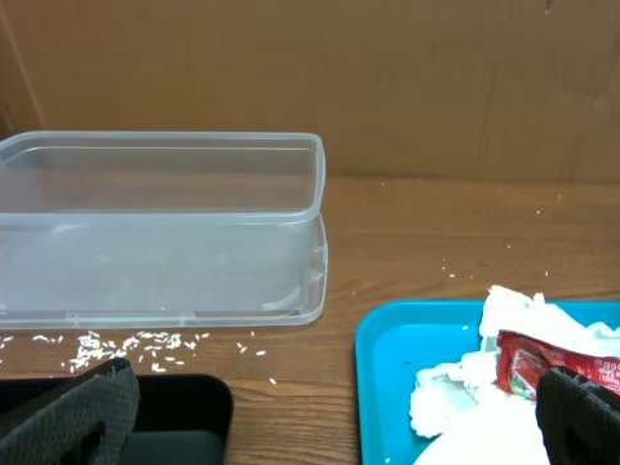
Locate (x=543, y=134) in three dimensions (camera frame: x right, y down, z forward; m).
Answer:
(0.326, -0.136, 0.561)

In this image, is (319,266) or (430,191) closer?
(319,266)

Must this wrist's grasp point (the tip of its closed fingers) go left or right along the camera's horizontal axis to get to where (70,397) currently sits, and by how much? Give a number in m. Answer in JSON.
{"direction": "left", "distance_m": 0.048}

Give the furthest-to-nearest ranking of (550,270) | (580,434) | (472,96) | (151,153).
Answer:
(472,96) > (151,153) > (550,270) > (580,434)

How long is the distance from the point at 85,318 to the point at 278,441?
0.647 ft

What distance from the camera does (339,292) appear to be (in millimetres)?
392

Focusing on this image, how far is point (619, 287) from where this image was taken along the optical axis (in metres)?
0.383

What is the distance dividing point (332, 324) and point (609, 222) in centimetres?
38.4

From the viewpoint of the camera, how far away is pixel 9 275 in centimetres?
34.4

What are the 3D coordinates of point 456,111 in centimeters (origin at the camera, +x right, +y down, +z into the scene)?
(19.8, -16.3, 55.3)

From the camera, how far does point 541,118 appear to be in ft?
1.801

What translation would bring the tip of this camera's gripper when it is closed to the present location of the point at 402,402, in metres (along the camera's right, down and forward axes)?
(0.058, 0.084, 0.191)

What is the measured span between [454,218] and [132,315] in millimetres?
367

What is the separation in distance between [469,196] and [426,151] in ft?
0.290

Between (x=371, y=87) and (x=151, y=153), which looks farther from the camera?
(x=371, y=87)

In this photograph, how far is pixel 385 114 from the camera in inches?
22.17

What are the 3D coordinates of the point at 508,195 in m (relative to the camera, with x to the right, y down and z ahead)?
(0.274, -0.051, 0.560)

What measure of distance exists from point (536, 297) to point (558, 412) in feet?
0.942

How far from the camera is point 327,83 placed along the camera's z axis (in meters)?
0.548

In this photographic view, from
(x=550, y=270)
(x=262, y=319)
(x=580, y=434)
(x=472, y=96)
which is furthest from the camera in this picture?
(x=472, y=96)

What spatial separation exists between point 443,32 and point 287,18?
0.632 ft

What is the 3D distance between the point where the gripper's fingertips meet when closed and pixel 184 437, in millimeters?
220

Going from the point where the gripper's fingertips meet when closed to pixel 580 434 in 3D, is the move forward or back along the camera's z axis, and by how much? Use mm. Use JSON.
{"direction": "back", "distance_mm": 19}

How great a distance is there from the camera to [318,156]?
0.393m

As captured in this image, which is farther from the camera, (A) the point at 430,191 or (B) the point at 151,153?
(A) the point at 430,191

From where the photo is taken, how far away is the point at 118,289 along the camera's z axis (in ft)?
1.150

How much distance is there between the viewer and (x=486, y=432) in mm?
256
